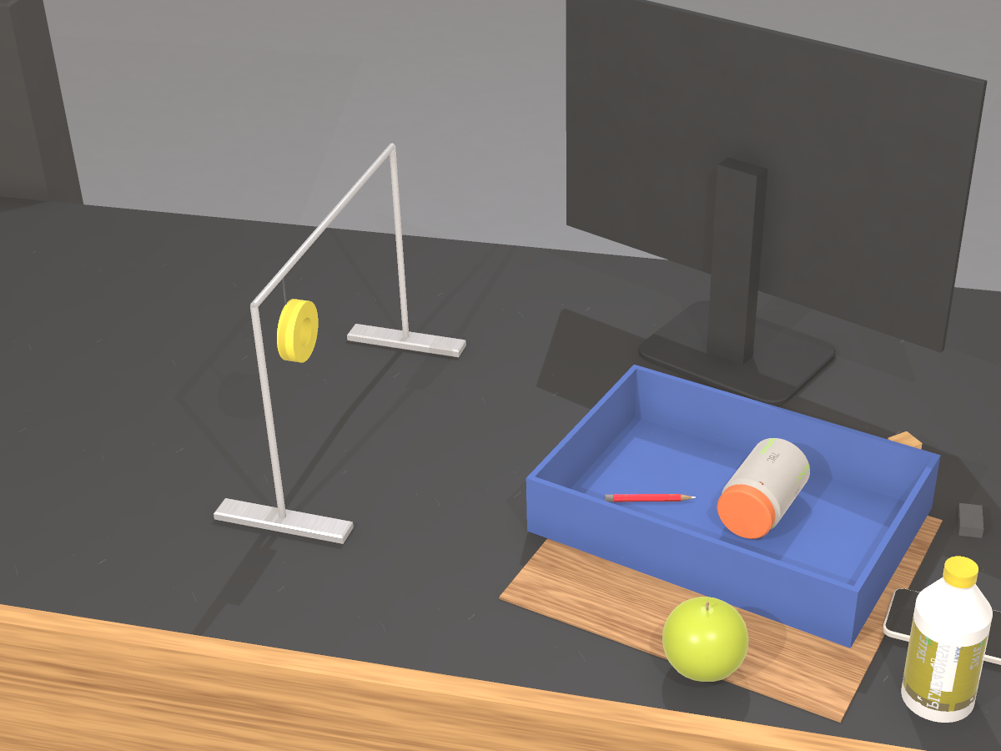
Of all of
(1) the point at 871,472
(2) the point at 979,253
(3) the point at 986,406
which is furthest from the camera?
(2) the point at 979,253

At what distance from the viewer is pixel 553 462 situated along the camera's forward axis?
1705mm

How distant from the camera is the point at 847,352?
2.004 metres

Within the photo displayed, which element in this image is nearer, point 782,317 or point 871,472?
point 871,472

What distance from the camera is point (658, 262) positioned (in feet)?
7.275

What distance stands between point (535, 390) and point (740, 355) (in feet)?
0.884

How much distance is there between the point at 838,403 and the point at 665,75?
0.462m

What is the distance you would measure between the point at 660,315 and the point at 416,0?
393.0cm

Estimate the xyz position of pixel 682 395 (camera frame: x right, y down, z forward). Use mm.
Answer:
(219, 24, 1827)

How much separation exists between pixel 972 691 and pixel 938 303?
506 millimetres

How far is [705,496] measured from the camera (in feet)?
5.741

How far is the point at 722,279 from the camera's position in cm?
192.4

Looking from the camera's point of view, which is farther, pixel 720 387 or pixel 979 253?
pixel 979 253

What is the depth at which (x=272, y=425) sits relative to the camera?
1655 mm

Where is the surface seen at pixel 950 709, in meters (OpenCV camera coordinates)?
(0.429, 0.319, 1.449)

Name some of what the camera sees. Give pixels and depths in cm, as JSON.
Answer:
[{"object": "monitor", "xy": [768, 182], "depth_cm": 184.4}]

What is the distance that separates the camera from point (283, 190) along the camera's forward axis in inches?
174.98

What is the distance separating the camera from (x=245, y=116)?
16.062 feet
